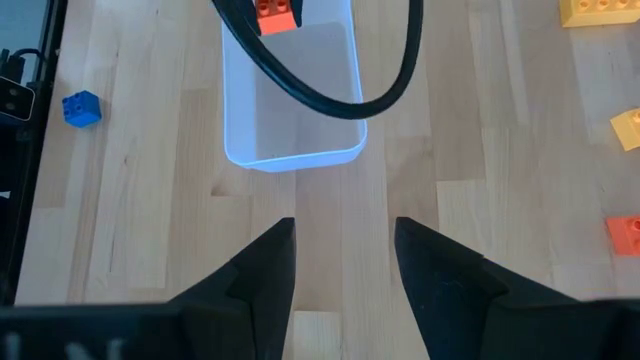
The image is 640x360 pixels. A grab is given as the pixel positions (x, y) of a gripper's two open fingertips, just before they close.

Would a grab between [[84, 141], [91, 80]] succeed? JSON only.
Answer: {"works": true}

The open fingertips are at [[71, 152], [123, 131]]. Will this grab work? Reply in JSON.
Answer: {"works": false, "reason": "misses"}

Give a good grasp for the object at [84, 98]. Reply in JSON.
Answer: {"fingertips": [[59, 123], [113, 99]]}

